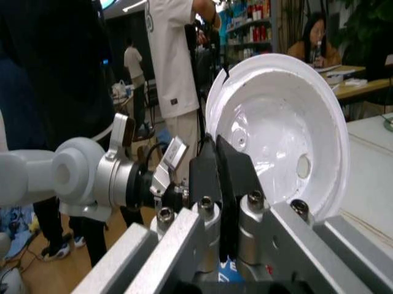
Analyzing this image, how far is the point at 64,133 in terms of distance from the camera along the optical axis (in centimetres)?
105.5

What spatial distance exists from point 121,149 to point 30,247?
2348 mm

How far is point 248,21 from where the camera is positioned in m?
3.08

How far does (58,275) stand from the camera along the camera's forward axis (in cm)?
160.7

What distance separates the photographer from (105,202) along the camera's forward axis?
1.119 feet

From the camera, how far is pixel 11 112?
55.65 inches

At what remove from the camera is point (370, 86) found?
53.85 inches

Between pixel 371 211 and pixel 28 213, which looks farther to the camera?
pixel 28 213

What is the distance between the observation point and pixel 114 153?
34.1 cm

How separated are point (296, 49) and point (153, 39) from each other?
1.68 metres

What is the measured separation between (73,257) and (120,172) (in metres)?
1.82

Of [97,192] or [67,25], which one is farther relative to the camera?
[67,25]

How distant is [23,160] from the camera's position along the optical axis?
1.077 feet

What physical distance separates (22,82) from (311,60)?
8.469 feet

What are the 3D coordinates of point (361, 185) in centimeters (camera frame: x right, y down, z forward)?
(48.9, 8.5, 58.1)

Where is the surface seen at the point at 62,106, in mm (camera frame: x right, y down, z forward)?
(-696, -160, 1025)

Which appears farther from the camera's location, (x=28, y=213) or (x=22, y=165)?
(x=28, y=213)
